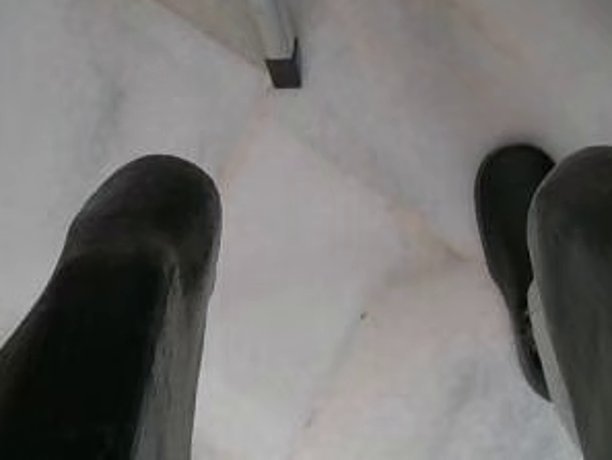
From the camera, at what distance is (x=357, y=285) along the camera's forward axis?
647 millimetres

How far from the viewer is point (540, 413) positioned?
0.64 meters

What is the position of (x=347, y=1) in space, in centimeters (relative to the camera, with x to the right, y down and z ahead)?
(3.2, -17.2, 60.8)

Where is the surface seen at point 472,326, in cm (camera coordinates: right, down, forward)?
(12.9, 7.3, 63.9)

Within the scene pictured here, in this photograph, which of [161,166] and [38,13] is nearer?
[161,166]

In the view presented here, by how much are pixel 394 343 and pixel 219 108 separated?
0.748 ft

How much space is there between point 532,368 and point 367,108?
0.23 meters

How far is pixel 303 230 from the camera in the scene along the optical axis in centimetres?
64.5

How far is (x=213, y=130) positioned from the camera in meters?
0.64

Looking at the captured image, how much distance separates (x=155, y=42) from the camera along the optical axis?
24.91 inches

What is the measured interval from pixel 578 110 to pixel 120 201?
1.865 ft

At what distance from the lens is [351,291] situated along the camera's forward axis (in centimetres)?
64.9

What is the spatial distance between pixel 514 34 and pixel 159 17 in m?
0.27

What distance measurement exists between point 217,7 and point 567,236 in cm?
56.6

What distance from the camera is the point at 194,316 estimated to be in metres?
0.09

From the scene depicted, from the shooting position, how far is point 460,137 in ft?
2.02

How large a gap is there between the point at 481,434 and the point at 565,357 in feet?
1.91

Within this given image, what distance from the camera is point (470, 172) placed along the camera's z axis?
24.42 inches

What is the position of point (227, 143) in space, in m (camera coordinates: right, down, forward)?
(-0.060, -0.068, 0.641)
